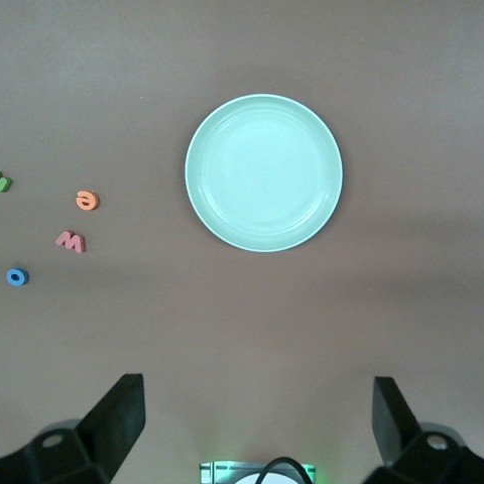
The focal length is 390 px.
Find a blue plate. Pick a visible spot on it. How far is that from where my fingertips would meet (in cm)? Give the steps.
Where the fingertips would meet: pixel (262, 385), depth ≈ 16.4 cm
Blue plate: pixel (263, 165), depth ≈ 50.9 cm
Ahead = object depth - fingertip depth = 50.9 - 16.4 = 34.5 cm
Right of the fingertips ≈ -2.1 cm
Down from the fingertips ≈ -16.1 cm
Straight-line distance = √(ahead² + right² + down²) = √(34.5² + (-2.1)² + (-16.1)²) = 38.1 cm
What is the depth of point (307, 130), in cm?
49.3
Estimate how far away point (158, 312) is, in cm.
57.4
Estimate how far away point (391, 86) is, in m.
0.488
